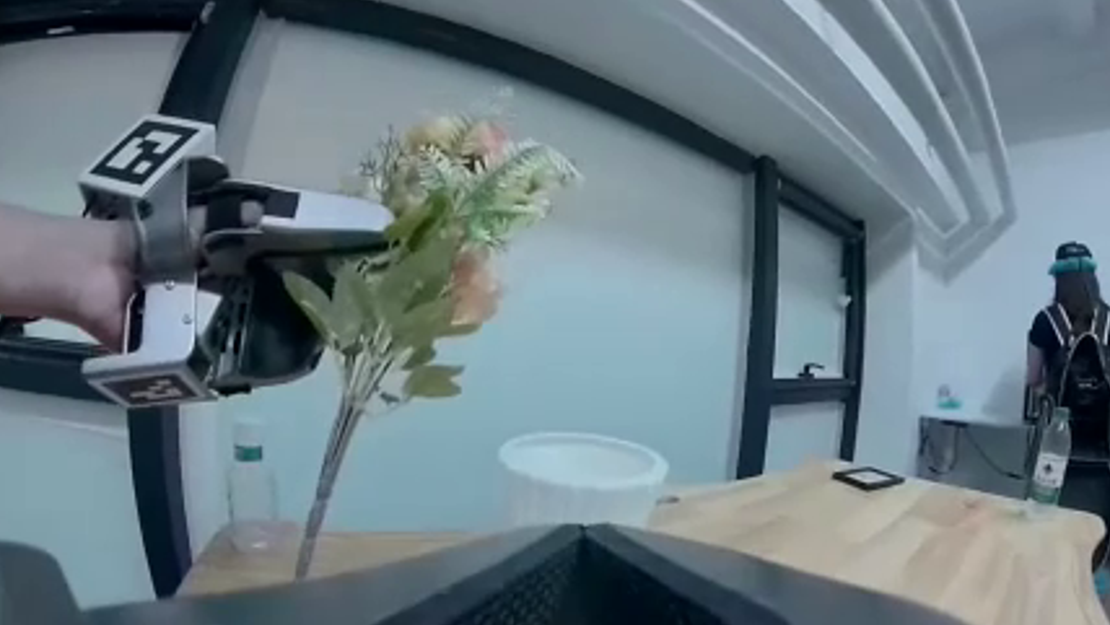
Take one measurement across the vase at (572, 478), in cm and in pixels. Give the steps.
Actual size ≈ 6.7 cm
Edges: (504, 478), (665, 478)
Size in pixels = 665 - 504 = 161 px
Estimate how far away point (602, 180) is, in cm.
109.5
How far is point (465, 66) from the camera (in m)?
0.89
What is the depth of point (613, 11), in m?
0.75
